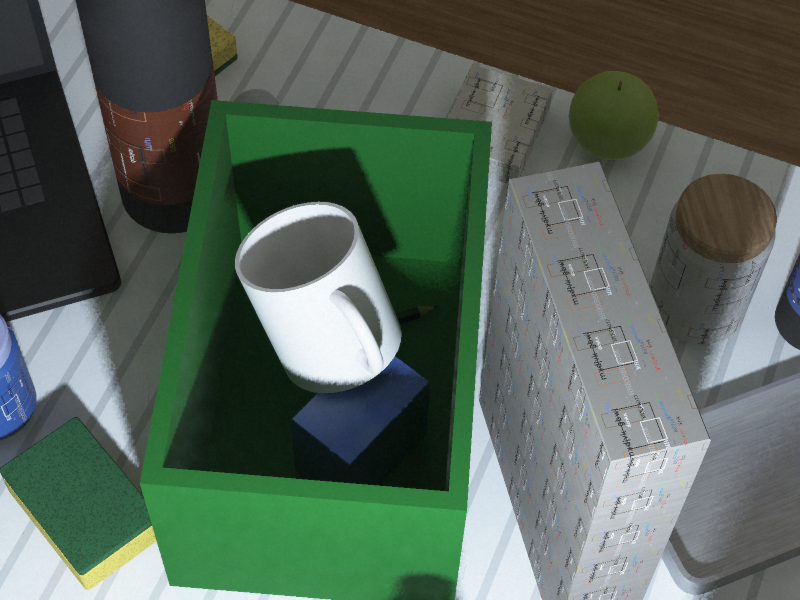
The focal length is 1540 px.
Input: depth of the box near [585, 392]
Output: roughly 84.9cm
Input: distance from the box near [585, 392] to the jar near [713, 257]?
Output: roughly 28.5cm
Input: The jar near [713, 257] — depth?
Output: roughly 109.5cm
